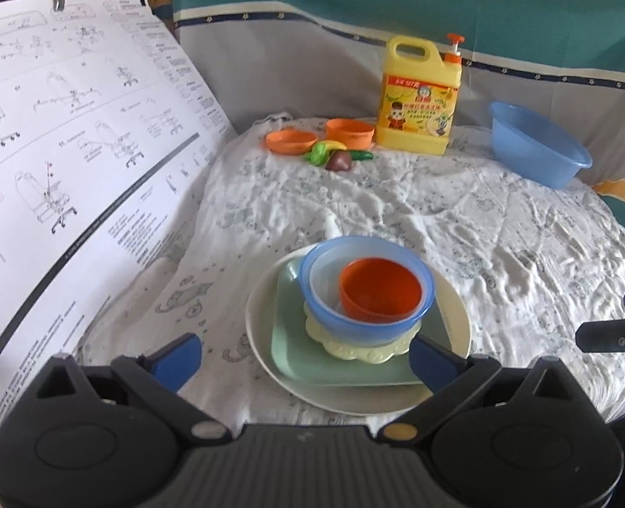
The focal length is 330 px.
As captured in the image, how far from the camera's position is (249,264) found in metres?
0.337

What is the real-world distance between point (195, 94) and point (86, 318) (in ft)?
1.769

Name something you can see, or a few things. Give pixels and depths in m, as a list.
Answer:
- yellow detergent jug (420, 95): 0.532 m
- orange lid (290, 140): 0.589 m
- cream round plate (453, 309): 0.266 m
- blue basin (536, 144): 0.487 m
- green square plate (300, 354): 0.241 m
- pale yellow scalloped dish (358, 354): 0.233 m

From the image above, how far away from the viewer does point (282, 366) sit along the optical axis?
22.6 cm

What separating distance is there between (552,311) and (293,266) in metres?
0.298

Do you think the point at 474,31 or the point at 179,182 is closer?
the point at 179,182

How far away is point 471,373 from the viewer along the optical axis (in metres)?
0.084

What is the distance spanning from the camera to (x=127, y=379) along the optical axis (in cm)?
7.5

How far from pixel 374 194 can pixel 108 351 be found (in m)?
0.387

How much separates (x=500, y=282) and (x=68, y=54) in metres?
0.677

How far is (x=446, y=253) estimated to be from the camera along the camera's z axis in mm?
359

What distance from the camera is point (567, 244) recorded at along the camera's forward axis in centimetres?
39.9

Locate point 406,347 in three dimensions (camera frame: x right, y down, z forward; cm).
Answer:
(7.4, 7.3, 24.2)

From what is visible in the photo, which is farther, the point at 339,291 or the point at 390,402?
the point at 339,291

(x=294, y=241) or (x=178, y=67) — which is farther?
(x=178, y=67)

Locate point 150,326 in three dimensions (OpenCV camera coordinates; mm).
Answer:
(-150, 67, 270)

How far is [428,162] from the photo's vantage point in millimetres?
564

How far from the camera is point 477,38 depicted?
551mm
